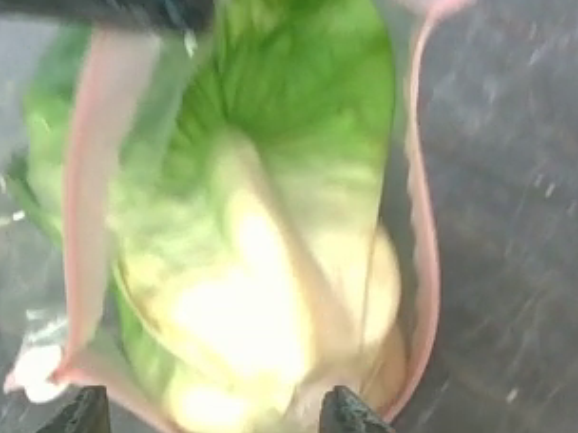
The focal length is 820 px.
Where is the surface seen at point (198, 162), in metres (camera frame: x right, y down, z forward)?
(-0.025, -0.014, 0.227)

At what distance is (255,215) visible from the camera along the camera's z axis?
21.7 cm

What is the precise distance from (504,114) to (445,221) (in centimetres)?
6.8

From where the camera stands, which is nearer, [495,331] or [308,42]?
[308,42]

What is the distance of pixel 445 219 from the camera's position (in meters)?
0.384

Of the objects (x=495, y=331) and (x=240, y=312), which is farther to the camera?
(x=495, y=331)

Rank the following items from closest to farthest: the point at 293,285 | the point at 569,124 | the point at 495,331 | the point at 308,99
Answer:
the point at 293,285 → the point at 308,99 → the point at 495,331 → the point at 569,124

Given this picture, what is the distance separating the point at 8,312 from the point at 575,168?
0.908 ft

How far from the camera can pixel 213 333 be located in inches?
8.46

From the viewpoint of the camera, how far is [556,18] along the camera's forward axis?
44.7cm

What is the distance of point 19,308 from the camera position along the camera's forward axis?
0.395 m

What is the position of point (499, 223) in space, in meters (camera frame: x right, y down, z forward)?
(0.093, 0.004, 0.378)

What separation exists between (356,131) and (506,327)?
0.153 m

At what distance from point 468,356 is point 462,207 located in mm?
76

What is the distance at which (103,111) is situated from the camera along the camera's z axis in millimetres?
193

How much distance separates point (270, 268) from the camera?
0.212 metres

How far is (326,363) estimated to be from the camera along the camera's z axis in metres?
0.205

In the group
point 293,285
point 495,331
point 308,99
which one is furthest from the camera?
point 495,331

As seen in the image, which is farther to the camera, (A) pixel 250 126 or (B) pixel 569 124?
(B) pixel 569 124

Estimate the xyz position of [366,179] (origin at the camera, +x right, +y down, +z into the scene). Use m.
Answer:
(0.020, -0.010, 0.228)

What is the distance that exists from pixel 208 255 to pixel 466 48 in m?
0.268

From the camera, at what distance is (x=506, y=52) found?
1.439 ft

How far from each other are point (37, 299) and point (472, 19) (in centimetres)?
27.0
